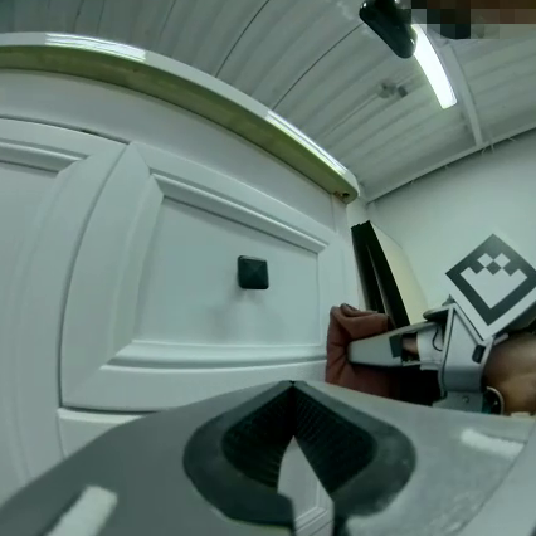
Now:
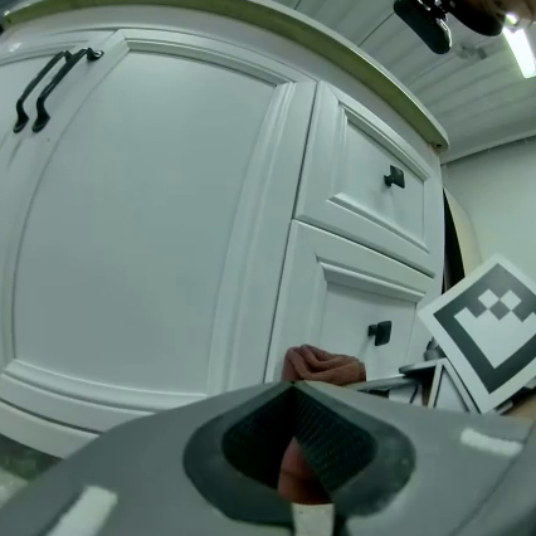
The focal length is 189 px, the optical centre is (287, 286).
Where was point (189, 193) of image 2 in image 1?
out of view
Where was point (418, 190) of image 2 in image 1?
[308, 269]
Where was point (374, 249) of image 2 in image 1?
hidden
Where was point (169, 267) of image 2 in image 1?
out of view
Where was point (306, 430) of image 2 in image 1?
on the gripper
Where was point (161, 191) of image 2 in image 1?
out of view
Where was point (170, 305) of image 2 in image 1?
out of view
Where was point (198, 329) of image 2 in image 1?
out of view
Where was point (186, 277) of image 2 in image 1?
out of view
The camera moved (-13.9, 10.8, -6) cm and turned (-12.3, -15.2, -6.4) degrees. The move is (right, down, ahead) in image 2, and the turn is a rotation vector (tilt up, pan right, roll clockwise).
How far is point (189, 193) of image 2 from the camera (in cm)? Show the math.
In image 1: out of view, so can't triangulate
Depth by eye ~ 13.7 cm
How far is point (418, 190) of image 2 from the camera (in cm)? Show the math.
In image 1: (308, 269)
Lens distortion: too large to triangulate
Depth by eye ~ 27.6 cm
